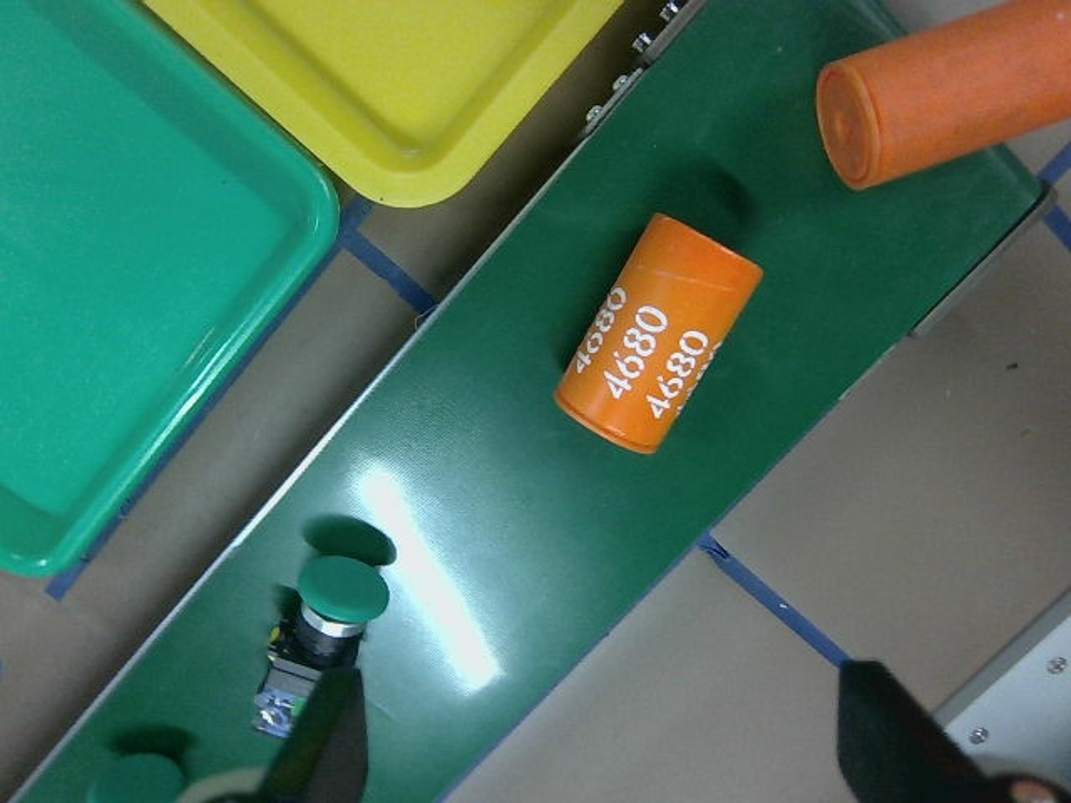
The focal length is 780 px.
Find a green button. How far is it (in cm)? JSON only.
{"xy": [343, 589], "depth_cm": 32.9}
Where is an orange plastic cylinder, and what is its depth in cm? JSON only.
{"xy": [678, 296], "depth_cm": 27.6}
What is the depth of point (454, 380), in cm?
31.8
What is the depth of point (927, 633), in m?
0.442
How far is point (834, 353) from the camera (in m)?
0.323
